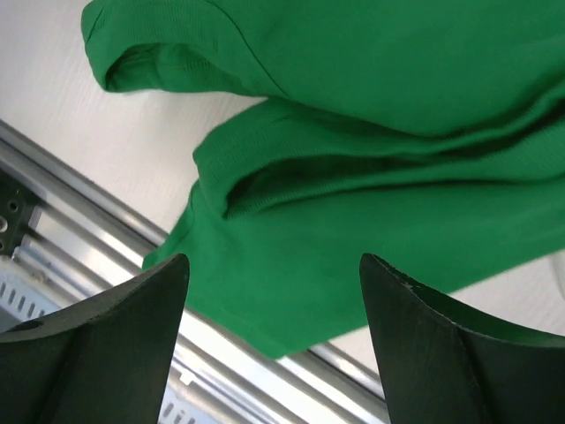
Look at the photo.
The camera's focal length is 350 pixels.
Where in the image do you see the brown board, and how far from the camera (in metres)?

Brown board not found.

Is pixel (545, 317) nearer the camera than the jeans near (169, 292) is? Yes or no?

Not found.

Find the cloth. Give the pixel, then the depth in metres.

(371, 177), 0.189 m

